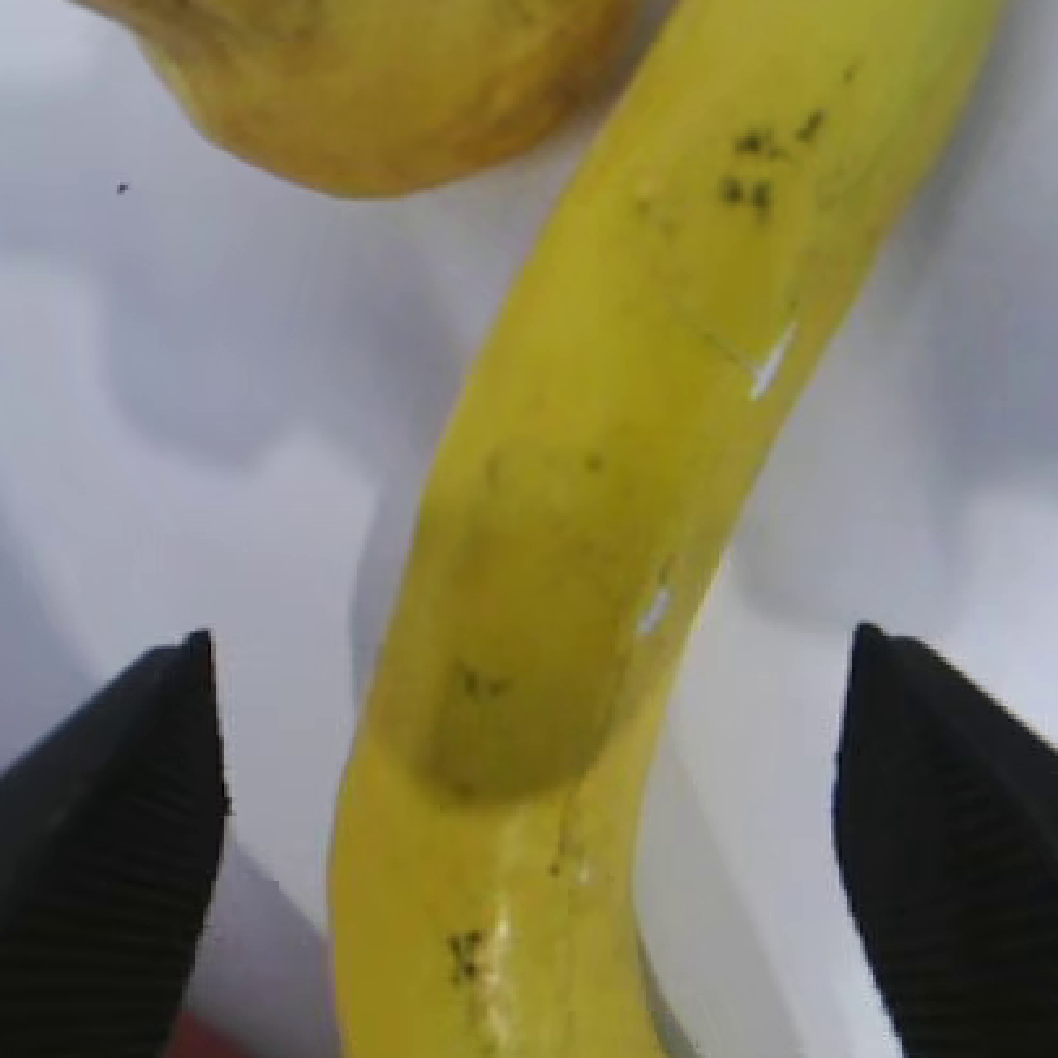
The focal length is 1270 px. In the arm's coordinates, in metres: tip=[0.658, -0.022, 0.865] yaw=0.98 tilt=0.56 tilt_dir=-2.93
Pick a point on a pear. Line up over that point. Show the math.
Pear: at (324, 9)
Going straight down, the gripper lands at: (585, 687)
Offset right in the picture ≈ -0.023 m
Offset up in the picture ≈ 0.071 m
Picture right, in the arm's axes = (cos(yaw), sin(yaw)) = (cos(0.98), sin(0.98)) = (0.557, 0.830)
Picture up, in the arm's axes = (-sin(yaw), cos(yaw)) = (-0.830, 0.557)
Move = offset right × picture right + offset up × picture up = -0.023 × (0.557, 0.830) + 0.071 × (-0.830, 0.557) = (-0.072, 0.020) m
New position = tip + move = (0.658, -0.022) + (-0.072, 0.020) = (0.586, -0.002) m
Length of the move = √((-0.072)² + 0.020²) = 0.075 m
Lined up before the move (within 0.02 m)? 0.075 ≥ 0.02, so no
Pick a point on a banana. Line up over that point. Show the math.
Banana: at (660, 478)
Going straight down, the gripper lands at: (585, 687)
Offset right in the picture ≈ 0.008 m
Offset up in the picture ≈ 0.022 m
Picture right, in the arm's axes = (cos(yaw), sin(yaw)) = (cos(0.98), sin(0.98)) = (0.557, 0.830)
Picture up, in the arm's axes = (-sin(yaw), cos(yaw)) = (-0.830, 0.557)
Move = offset right × picture right + offset up × picture up = 0.008 × (0.557, 0.830) + 0.022 × (-0.830, 0.557) = (-0.014, 0.019) m
New position = tip + move = (0.658, -0.022) + (-0.014, 0.019) = (0.644, -0.003) m
Length of the move = √((-0.014)² + 0.019²) = 0.024 m
Lined up before the move (within 0.02 m)? 0.024 ≥ 0.02, so no
